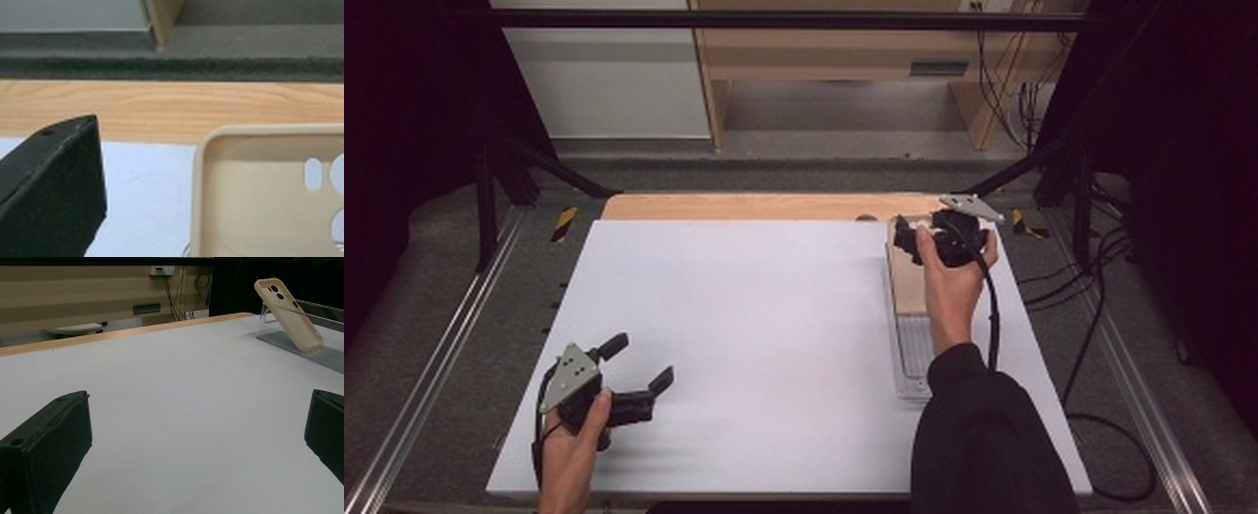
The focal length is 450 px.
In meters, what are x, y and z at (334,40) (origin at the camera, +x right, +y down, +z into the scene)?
(0.540, -0.295, 1.414)

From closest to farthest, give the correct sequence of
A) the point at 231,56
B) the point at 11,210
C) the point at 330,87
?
the point at 11,210 → the point at 330,87 → the point at 231,56

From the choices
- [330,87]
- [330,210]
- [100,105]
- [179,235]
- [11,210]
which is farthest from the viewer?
[100,105]

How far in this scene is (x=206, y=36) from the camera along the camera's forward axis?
157.7 cm

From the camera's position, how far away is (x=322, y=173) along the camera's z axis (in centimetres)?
17.2

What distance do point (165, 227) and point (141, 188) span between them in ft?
0.12

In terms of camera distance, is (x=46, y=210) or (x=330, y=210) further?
(x=330, y=210)

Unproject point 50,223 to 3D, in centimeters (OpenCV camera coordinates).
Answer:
(-1.9, 1.5, 7.7)

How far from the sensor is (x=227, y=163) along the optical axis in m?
0.18

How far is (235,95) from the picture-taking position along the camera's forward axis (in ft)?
1.25

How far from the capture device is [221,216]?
0.584 ft

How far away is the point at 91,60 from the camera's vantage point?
1.61 meters

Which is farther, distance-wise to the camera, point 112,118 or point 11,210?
point 112,118

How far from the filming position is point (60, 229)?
80mm

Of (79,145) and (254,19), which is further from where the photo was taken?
(254,19)

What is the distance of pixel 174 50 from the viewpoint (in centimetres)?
155.3

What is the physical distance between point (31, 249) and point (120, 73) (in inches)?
57.80

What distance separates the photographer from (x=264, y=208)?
0.570ft

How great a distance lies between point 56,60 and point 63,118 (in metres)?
1.29

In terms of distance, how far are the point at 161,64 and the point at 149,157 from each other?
3.951 feet

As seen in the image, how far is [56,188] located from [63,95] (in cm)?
36.8

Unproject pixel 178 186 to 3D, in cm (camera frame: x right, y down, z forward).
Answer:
(0.5, 3.8, 30.0)

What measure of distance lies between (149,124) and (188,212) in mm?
114
